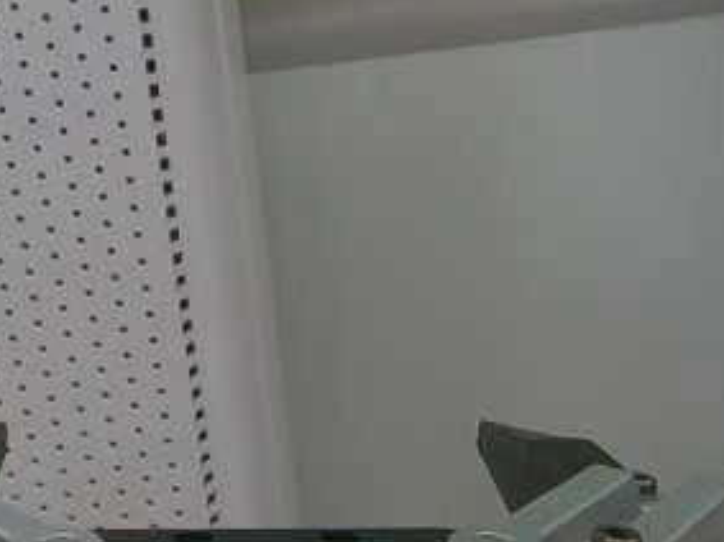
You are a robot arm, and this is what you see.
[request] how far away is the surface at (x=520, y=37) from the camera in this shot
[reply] The camera is 1.045 m from the surface at (x=520, y=37).
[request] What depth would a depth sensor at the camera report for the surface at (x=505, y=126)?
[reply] It's 1.071 m away.
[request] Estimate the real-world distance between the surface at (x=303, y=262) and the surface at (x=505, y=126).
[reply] roughly 0.257 m
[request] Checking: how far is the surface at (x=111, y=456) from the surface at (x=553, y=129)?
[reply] Approximately 0.642 m.
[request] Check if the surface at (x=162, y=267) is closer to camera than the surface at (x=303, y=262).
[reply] Yes.
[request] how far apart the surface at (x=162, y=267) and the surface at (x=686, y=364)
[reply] Looks like 0.744 m.
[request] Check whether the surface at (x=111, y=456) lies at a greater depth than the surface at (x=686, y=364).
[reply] No.
